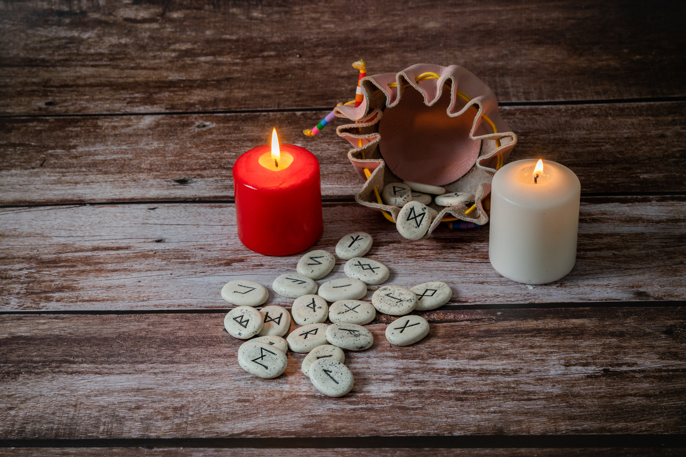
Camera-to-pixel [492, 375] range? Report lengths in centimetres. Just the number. 57.2
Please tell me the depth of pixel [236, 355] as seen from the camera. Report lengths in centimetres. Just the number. 58.8
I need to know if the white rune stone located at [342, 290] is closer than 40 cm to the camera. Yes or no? No.
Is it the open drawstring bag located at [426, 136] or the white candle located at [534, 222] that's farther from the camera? open drawstring bag
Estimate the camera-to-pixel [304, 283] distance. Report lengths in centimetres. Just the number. 62.2
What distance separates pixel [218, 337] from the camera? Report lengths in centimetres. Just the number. 59.9
